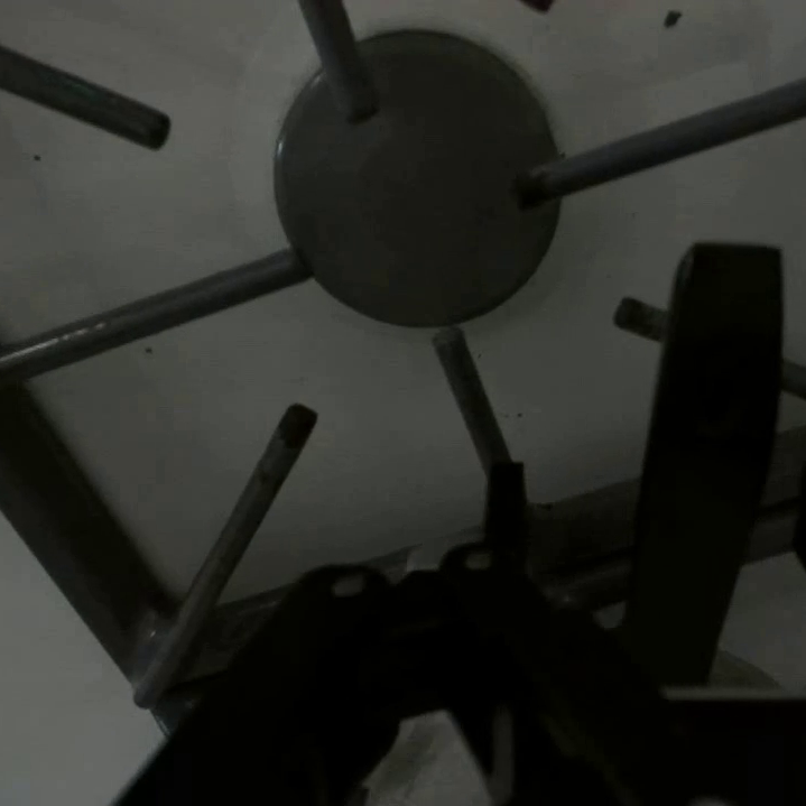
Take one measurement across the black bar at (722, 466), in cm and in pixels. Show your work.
Physical size ~ 2.3 cm
Opposite edges: (644, 453), (768, 474)
Apparent size = sqrt((768 - 644)**2 + (474 - 453)**2) = 126 px
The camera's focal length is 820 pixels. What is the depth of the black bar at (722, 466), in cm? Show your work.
Distance = focal length * physical size / apparent size = 820 * 2.3 / 126 = 15.0 cm
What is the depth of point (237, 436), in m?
0.23
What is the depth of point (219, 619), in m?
0.25
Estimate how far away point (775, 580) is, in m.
0.27
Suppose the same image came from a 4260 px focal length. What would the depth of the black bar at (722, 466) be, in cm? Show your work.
Distance = focal length * physical size / apparent size = 4260 * 2.3 / 126 = 77.8 cm
